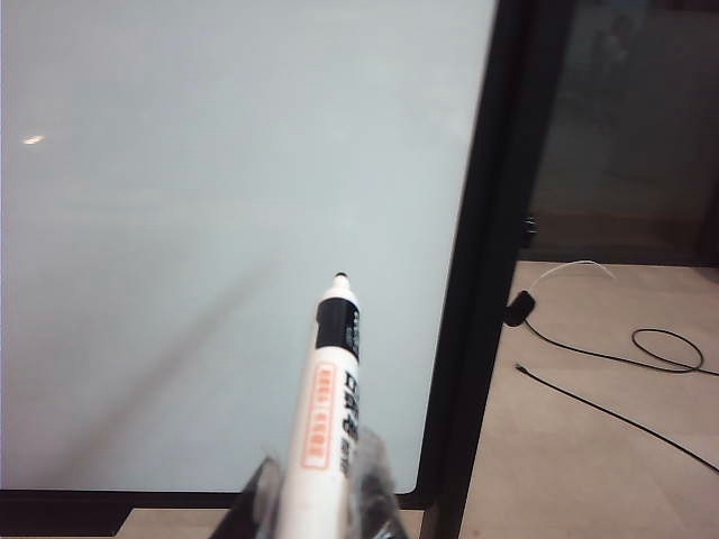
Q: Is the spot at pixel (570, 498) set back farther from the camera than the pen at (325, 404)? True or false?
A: True
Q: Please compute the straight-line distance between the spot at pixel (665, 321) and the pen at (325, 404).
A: 235.3 cm
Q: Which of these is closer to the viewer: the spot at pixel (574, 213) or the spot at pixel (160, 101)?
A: The spot at pixel (160, 101)
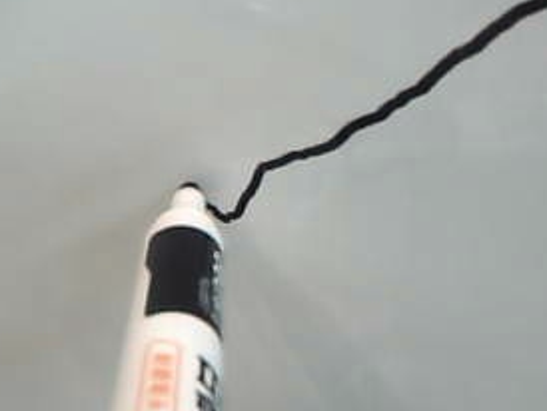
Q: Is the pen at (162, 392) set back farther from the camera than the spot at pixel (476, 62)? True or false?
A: False
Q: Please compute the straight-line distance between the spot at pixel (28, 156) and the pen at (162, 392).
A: 12.1 cm
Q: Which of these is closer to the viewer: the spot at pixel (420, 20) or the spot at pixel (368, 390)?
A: The spot at pixel (420, 20)
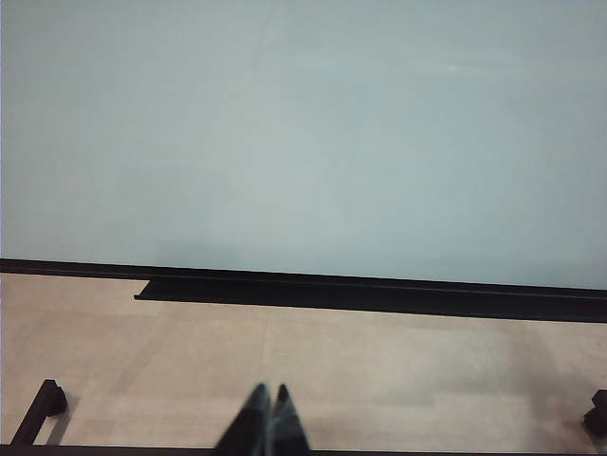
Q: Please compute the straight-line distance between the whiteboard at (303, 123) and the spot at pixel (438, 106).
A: 16.6 cm
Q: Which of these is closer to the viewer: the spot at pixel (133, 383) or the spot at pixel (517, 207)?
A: The spot at pixel (133, 383)
